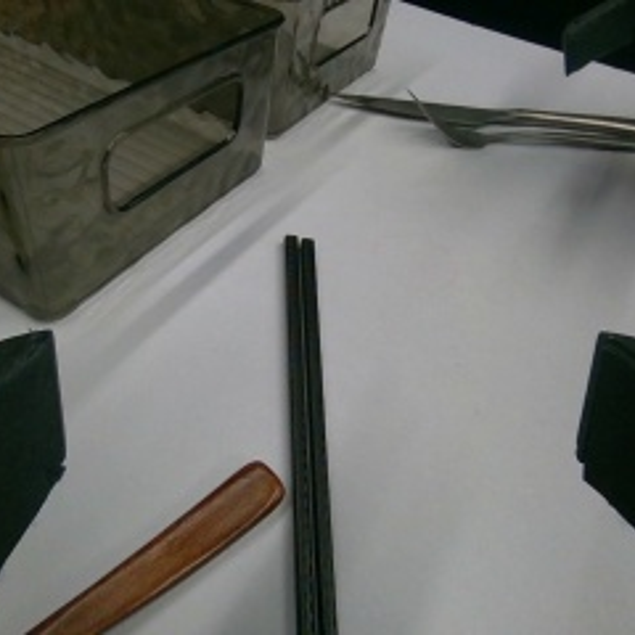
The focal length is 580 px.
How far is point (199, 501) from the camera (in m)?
0.172
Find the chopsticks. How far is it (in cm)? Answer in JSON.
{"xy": [300, 305], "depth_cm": 23.7}
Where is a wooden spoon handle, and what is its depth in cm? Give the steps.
Pixel: (173, 549)
Edges: (145, 544), (176, 584)
Size in pixels = sqrt((176 - 145)^2 + (584 - 544)^2) = 51 px
True size ≈ 1.4 cm
Distance = focal length * true size / size in pixels = 580 * 1.4 / 51 = 15.9 cm
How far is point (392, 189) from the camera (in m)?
0.311
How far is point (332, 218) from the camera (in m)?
0.286
